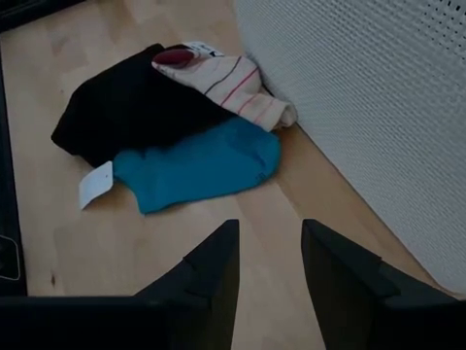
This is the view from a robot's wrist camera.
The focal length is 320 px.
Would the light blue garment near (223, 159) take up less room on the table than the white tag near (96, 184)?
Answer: no
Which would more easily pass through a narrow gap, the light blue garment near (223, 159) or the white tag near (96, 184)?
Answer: the white tag
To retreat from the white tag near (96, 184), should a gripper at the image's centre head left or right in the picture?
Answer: right
